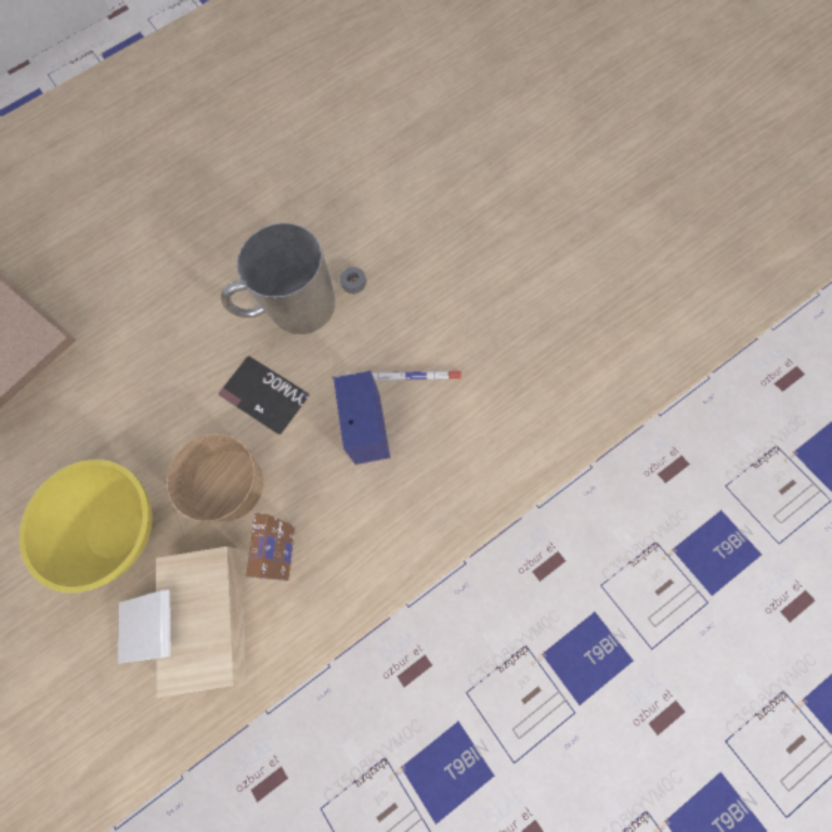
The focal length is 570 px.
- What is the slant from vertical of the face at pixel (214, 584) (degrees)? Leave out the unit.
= 90
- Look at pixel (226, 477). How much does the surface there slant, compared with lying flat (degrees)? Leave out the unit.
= 0
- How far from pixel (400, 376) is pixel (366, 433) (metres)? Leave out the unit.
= 0.099
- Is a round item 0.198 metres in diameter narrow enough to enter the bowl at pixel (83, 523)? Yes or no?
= No
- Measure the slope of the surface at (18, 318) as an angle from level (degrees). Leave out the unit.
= 32
